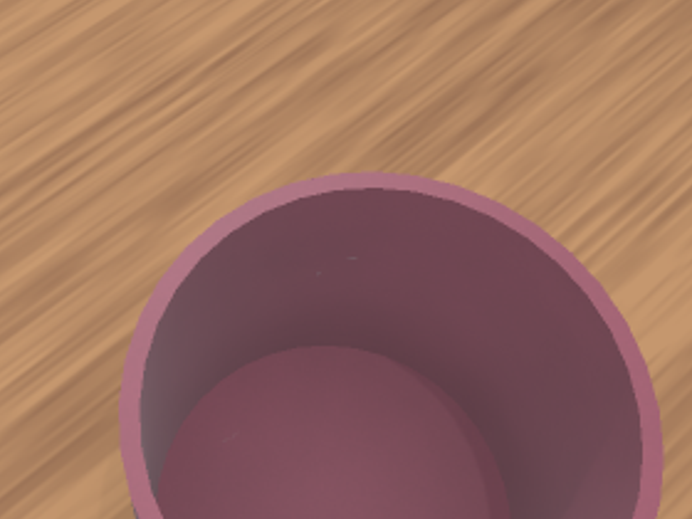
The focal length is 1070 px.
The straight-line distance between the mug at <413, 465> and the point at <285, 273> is six centimetres.
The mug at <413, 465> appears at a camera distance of twenty-three centimetres.
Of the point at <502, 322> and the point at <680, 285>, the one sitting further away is the point at <680, 285>.
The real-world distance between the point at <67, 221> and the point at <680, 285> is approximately fourteen centimetres.
